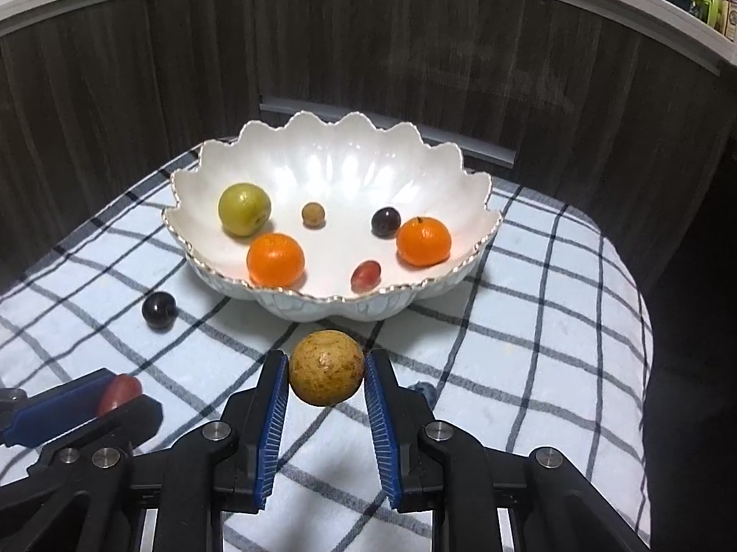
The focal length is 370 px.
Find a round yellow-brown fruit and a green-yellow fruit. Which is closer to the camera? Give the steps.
Round yellow-brown fruit: pixel (326, 367), depth ≈ 11.4 cm
Green-yellow fruit: pixel (244, 208), depth ≈ 31.5 cm
Comparison: 11.4 < 31.5
Closer to the camera: round yellow-brown fruit
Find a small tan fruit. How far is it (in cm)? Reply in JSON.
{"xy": [313, 214], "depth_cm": 34.4}
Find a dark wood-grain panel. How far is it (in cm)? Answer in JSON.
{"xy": [79, 98], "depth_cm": 72.1}
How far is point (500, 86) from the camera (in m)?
0.562
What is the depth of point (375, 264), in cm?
29.4
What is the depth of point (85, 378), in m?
0.122
